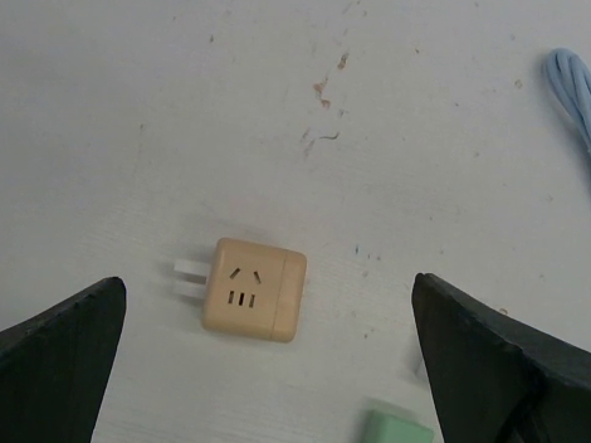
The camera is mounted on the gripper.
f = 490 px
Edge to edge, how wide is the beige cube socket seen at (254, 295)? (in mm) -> 57 mm
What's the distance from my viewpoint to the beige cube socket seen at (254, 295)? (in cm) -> 29.2 cm
